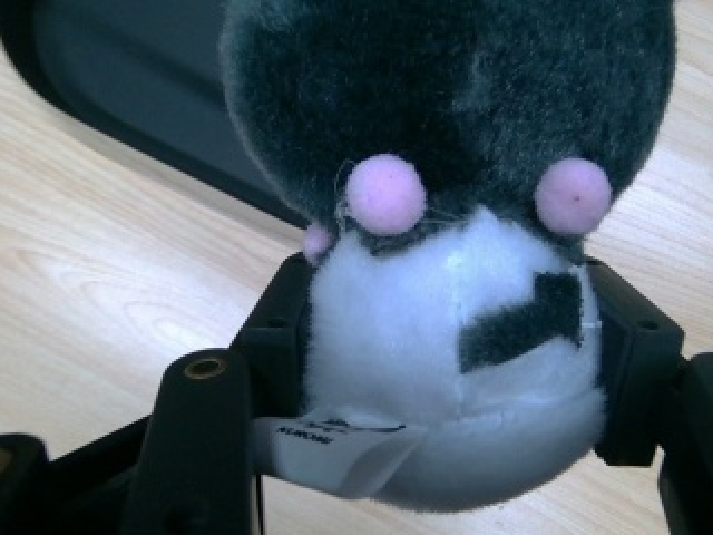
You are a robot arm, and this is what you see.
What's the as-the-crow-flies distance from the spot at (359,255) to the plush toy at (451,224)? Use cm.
1.5 cm
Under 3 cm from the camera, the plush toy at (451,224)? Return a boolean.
False
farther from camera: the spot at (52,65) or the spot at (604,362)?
The spot at (52,65)
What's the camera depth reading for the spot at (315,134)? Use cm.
7.1 cm
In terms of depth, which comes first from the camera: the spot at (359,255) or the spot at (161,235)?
The spot at (359,255)
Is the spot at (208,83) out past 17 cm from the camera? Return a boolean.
True
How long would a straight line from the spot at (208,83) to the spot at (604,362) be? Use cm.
29.0 cm
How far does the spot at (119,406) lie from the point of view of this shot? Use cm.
31.1 cm
